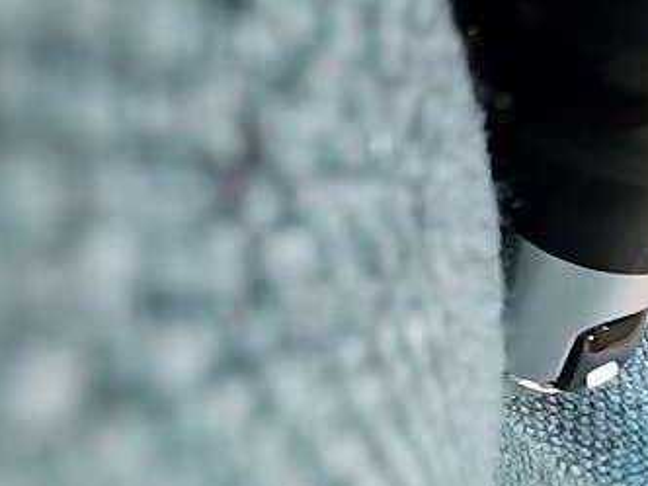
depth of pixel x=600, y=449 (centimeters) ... 9.7
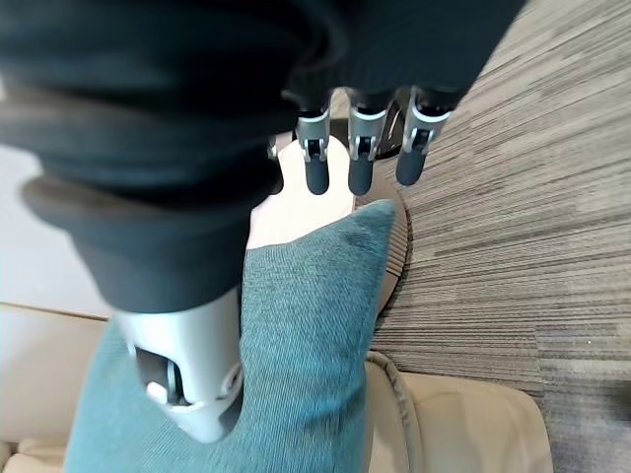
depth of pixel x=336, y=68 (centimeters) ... 6.7
